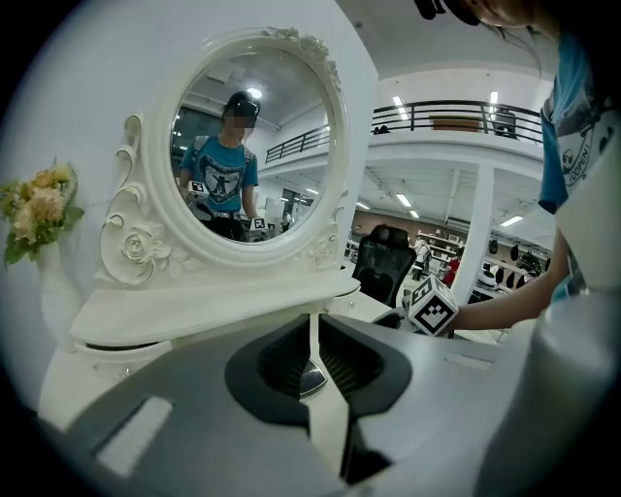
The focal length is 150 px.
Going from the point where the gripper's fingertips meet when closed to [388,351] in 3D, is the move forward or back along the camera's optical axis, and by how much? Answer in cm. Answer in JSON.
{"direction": "back", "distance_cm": 6.2}

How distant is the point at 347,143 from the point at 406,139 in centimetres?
240.9

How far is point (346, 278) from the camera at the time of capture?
0.546m

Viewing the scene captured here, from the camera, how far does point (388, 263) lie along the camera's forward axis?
1.187 metres

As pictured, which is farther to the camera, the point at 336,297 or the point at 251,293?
the point at 336,297

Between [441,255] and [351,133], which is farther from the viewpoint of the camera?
[441,255]

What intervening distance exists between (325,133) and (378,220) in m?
4.714

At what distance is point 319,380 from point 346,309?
258 mm

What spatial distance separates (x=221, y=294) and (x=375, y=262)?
1.244 meters

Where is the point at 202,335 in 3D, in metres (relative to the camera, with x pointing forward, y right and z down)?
(0.243, -0.238, 0.199)

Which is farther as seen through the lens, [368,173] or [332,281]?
[368,173]

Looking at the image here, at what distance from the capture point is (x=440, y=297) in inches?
7.16

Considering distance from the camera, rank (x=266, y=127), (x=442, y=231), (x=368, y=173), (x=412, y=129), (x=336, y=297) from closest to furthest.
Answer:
(x=266, y=127)
(x=336, y=297)
(x=412, y=129)
(x=368, y=173)
(x=442, y=231)

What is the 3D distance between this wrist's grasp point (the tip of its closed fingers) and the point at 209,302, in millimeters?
257

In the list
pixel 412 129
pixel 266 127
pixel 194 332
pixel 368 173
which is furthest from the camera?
pixel 368 173

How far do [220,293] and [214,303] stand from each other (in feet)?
0.125

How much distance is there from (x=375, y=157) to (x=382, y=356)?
3049 mm

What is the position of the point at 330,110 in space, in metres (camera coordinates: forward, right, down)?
(0.390, 0.062, -0.453)

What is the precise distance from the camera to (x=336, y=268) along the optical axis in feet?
2.022

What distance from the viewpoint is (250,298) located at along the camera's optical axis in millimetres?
298

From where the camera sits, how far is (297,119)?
35.2 centimetres

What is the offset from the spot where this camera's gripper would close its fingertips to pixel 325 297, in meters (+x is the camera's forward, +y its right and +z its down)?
(0.279, 0.029, 0.094)

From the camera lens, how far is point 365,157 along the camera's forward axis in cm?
61.3

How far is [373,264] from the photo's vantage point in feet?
4.157

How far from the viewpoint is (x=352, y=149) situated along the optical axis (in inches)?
19.46

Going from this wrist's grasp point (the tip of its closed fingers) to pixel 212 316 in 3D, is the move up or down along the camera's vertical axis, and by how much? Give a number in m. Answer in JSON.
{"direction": "down", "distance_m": 0.073}

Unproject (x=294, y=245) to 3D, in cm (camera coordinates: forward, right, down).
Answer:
(42.1, -5.1, 0.3)
